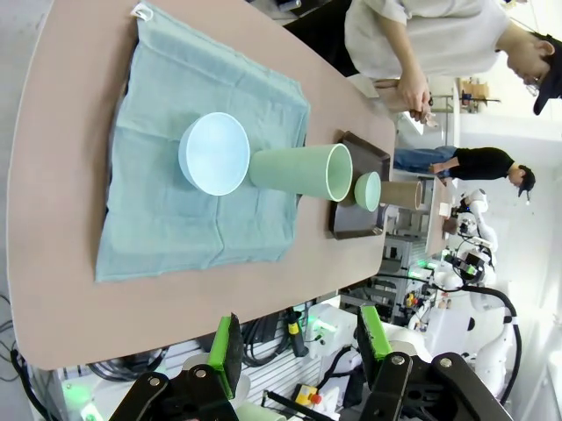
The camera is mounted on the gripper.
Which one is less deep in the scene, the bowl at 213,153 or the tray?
Closer: the bowl
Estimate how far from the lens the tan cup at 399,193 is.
Looks like 94.6 centimeters.
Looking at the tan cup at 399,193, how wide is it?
Something like 7.7 centimeters.
